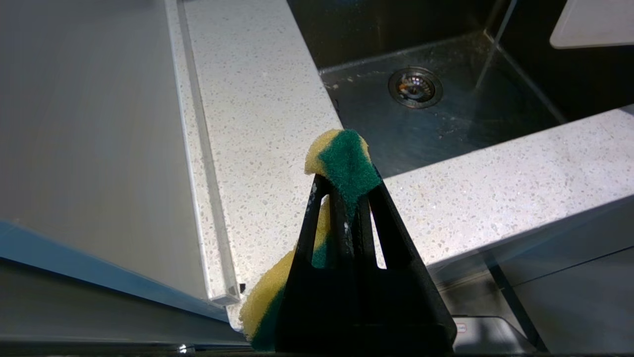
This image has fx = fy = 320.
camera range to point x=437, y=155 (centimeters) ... 62
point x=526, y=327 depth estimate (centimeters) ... 91
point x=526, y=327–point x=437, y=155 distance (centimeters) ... 66
